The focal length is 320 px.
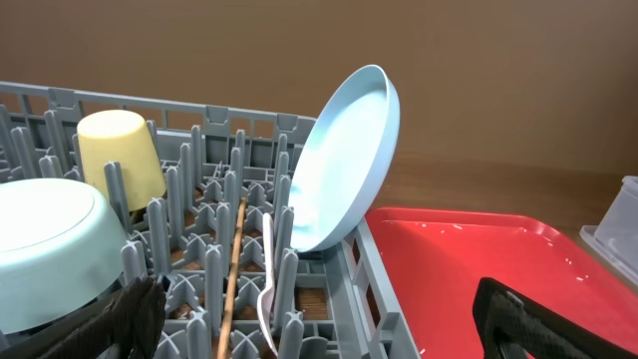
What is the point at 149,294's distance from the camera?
88mm

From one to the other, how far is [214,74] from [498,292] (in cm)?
55.9

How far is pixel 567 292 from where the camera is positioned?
1.218 ft

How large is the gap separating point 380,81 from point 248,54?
0.322 m

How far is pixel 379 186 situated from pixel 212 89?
435mm

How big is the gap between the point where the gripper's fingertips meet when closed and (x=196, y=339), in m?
0.115

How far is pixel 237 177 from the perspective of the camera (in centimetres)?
36.3

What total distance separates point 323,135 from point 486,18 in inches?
15.53

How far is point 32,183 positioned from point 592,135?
36.44 inches

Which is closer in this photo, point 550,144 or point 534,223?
point 534,223

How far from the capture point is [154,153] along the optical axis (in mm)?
335

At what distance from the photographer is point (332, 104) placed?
360 mm

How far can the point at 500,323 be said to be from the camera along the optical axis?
0.267 ft

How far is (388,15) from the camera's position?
0.527m

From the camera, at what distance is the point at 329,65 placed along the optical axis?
0.560 m

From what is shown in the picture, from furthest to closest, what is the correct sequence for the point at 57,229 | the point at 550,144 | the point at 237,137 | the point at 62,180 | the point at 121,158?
1. the point at 550,144
2. the point at 237,137
3. the point at 121,158
4. the point at 62,180
5. the point at 57,229

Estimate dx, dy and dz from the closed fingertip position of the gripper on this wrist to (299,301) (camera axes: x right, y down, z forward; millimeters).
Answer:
(-17, 79, 206)

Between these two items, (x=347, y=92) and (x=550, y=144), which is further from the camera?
(x=550, y=144)

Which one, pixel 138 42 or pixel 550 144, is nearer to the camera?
pixel 138 42

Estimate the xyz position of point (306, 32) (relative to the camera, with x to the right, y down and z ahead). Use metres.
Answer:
(-0.021, -0.243, 0.529)

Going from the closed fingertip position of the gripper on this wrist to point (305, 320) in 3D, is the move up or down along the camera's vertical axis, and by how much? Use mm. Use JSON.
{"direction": "down", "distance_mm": 82}

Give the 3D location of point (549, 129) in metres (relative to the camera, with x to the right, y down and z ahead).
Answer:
(0.482, -0.108, 0.670)

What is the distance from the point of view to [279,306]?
24.7 centimetres

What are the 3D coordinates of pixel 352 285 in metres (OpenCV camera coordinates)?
(0.026, 0.081, 0.250)

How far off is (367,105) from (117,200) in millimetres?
257

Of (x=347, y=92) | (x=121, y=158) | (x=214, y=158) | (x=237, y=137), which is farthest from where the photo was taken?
(x=214, y=158)

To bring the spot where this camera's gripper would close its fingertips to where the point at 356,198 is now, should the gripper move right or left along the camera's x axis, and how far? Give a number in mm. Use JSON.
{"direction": "right", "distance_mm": 28}
